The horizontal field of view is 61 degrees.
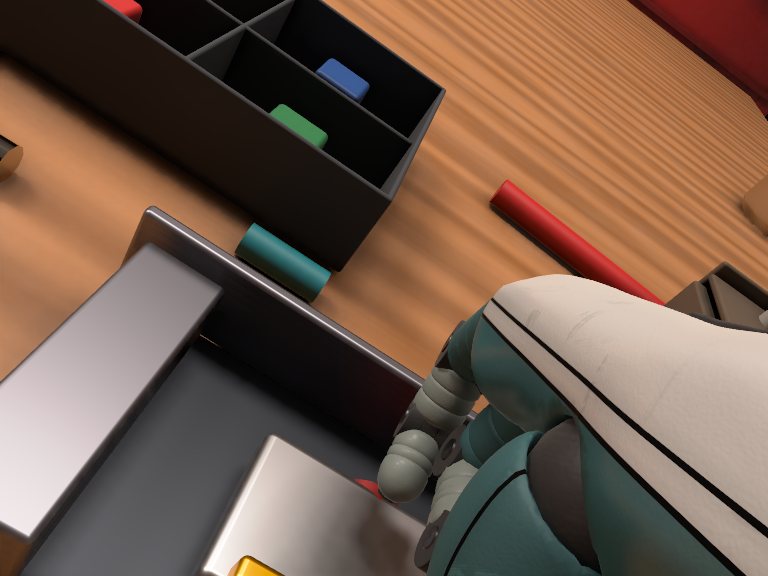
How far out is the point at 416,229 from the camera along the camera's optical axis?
1.261 ft

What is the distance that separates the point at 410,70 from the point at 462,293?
151 millimetres

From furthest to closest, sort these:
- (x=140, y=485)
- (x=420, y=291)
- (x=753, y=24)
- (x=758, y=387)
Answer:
(x=753, y=24), (x=420, y=291), (x=140, y=485), (x=758, y=387)

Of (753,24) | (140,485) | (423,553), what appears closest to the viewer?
(423,553)

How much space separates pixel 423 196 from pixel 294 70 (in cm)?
11.5

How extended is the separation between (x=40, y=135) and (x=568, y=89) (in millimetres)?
655

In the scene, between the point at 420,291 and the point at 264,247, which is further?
the point at 420,291

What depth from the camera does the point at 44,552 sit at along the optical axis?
16.3 cm

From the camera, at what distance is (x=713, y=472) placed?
0.207 feet

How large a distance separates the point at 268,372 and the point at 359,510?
6.3 centimetres

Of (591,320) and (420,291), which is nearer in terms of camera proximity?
(591,320)

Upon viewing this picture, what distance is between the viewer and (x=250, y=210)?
309 millimetres

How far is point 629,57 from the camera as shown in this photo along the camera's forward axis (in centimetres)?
116.7

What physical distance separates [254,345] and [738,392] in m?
0.181

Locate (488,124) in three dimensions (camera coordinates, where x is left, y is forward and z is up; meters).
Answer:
(-0.090, 0.563, 0.141)

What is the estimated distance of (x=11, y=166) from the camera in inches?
9.67

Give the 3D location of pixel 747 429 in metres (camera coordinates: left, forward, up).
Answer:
(-0.035, 0.063, -0.014)

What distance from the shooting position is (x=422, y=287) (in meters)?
0.348

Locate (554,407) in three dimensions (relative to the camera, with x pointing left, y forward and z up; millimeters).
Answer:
(-25, 95, -17)

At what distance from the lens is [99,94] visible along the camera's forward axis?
29.3 centimetres

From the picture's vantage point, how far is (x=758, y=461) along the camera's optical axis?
0.060 metres

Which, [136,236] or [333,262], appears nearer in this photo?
[136,236]

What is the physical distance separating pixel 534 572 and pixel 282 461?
0.398ft
